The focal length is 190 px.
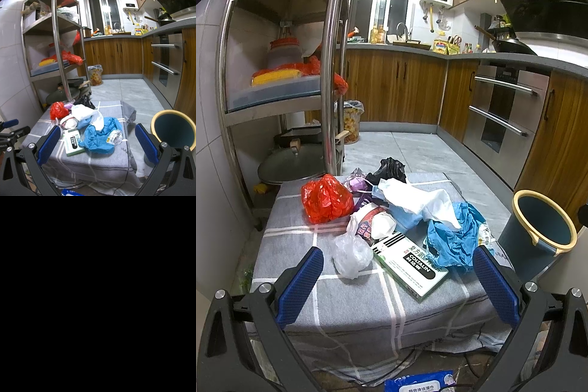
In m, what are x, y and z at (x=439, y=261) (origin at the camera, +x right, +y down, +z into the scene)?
(0.080, 0.112, 0.294)

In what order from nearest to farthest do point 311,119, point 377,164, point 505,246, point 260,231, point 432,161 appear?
1. point 505,246
2. point 260,231
3. point 377,164
4. point 432,161
5. point 311,119

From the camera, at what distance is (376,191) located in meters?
0.38

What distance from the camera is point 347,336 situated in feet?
0.79

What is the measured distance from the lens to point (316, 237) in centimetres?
34.9

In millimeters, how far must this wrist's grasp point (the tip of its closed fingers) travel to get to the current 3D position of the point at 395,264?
183

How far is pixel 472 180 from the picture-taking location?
1.07 m

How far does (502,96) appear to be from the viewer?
77.3cm

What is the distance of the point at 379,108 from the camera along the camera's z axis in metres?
1.47

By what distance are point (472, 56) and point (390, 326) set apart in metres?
1.44

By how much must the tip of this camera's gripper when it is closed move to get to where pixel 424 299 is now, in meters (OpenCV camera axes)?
(0.048, 0.130, 0.132)

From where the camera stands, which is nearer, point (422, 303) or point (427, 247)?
point (422, 303)

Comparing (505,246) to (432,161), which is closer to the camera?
(505,246)

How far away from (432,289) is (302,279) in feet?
0.84

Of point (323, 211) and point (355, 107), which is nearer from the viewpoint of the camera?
point (323, 211)

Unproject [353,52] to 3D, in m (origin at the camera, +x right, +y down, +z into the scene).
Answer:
(-0.310, -1.142, 1.123)

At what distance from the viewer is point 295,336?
214 millimetres

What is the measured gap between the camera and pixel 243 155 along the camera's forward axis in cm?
54.9

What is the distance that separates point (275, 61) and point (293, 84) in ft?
1.33

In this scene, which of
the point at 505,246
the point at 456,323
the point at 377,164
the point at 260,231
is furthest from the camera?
the point at 377,164

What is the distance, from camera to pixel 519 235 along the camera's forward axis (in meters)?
0.41

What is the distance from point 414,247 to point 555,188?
665 mm

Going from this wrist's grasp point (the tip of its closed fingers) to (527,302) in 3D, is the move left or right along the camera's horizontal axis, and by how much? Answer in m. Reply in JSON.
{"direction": "right", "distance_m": 0.055}

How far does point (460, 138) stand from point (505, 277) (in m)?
1.38

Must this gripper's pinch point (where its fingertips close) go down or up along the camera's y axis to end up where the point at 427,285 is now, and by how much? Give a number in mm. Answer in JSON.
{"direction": "down", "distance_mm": 106}

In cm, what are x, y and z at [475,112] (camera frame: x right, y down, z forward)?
(55.0, -54.8, 104.6)

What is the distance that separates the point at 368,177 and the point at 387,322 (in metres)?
0.30
